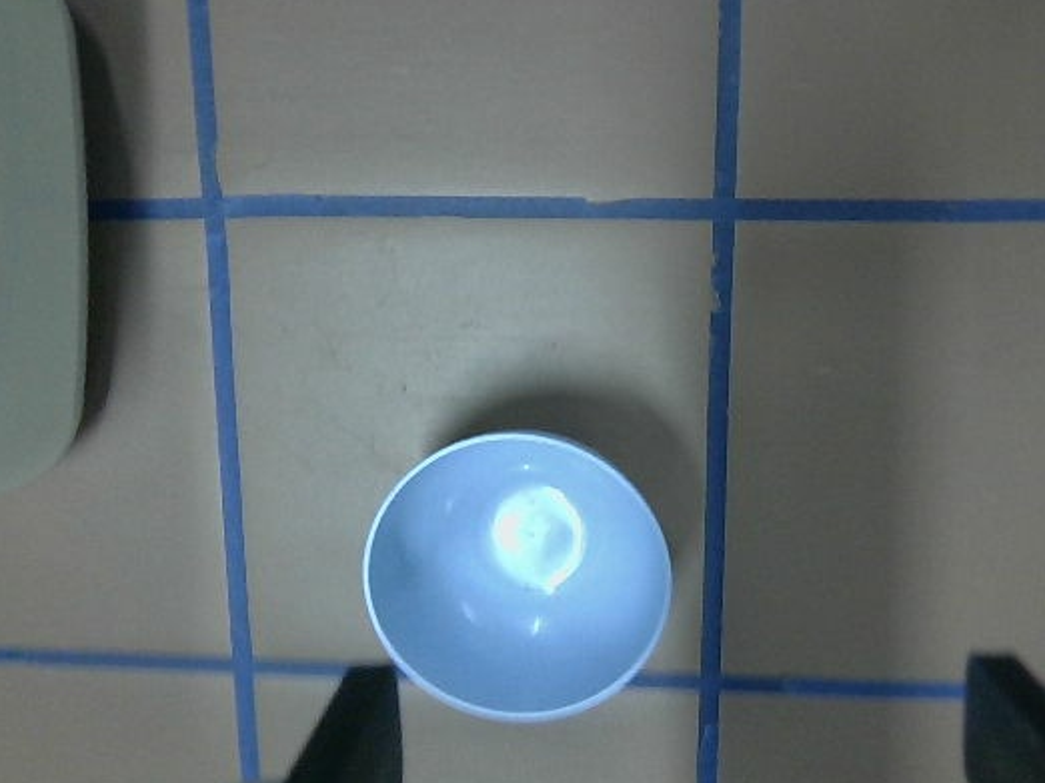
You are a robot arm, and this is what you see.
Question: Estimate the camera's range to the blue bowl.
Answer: 0.446 m

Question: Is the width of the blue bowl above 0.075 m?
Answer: yes

